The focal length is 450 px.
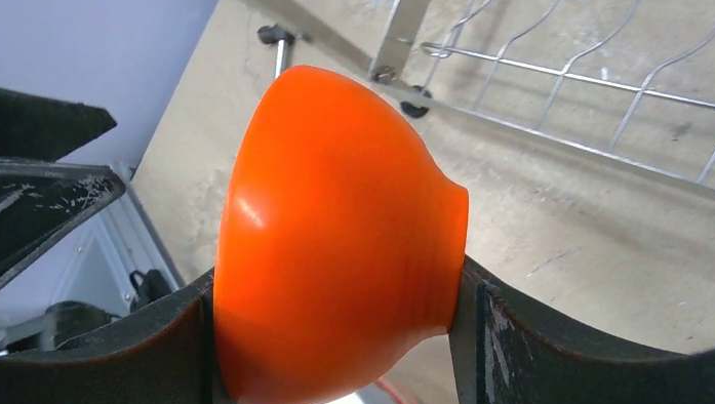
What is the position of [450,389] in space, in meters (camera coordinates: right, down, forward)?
(0.062, 0.126, 0.295)

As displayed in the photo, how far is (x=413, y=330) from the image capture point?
11.8 centimetres

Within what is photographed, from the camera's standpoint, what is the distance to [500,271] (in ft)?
0.94

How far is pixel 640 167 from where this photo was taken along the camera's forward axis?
245mm

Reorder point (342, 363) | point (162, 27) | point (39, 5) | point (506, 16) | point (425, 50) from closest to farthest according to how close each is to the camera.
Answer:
point (342, 363) → point (506, 16) → point (425, 50) → point (39, 5) → point (162, 27)

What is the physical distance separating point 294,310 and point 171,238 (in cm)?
46.7

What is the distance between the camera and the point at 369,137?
114 mm

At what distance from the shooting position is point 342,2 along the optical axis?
1.322ft

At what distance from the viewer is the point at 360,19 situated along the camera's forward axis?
0.39 metres

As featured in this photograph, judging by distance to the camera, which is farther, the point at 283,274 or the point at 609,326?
the point at 609,326

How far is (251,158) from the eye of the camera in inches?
3.98

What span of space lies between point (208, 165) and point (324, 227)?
1.395 feet

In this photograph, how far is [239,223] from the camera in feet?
0.32

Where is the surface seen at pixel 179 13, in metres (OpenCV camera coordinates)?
(-0.219, -0.230, 0.545)

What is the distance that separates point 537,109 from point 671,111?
0.07 m

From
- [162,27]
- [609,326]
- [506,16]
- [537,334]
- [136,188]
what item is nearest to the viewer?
[537,334]

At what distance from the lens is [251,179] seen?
0.325 feet

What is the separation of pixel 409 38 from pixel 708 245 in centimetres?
20.2

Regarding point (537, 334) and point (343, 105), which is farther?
point (343, 105)

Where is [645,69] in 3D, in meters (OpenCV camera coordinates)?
(0.163, -0.075, 0.253)

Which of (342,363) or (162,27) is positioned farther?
(162,27)

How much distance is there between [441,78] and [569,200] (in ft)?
0.42

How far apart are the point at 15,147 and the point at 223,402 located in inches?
8.94
